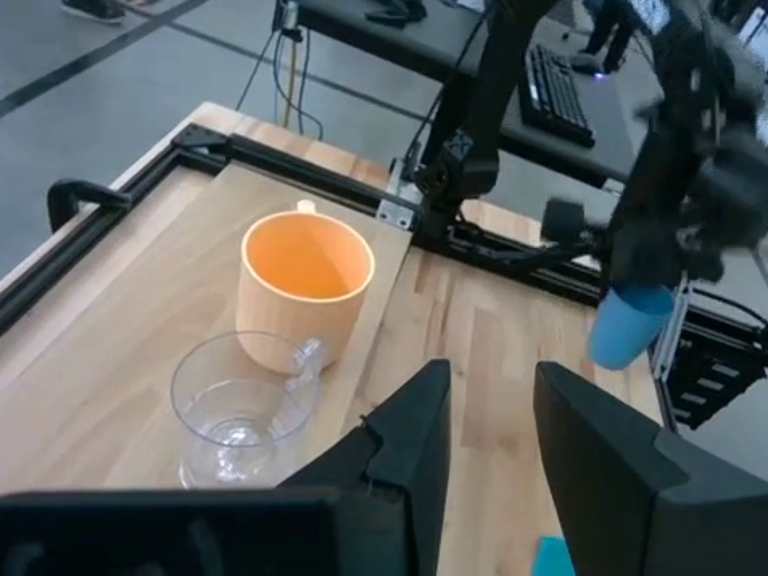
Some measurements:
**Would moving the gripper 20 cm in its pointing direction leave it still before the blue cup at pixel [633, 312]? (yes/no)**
yes

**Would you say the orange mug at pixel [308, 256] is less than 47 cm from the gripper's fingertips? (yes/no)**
yes

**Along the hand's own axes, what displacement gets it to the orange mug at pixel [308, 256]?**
left 11.1 cm, down 4.9 cm and forward 26.4 cm

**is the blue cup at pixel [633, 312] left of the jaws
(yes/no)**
no

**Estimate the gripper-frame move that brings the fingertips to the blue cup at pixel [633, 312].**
right 16.9 cm, down 13.6 cm and forward 37.2 cm

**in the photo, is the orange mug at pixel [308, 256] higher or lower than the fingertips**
higher

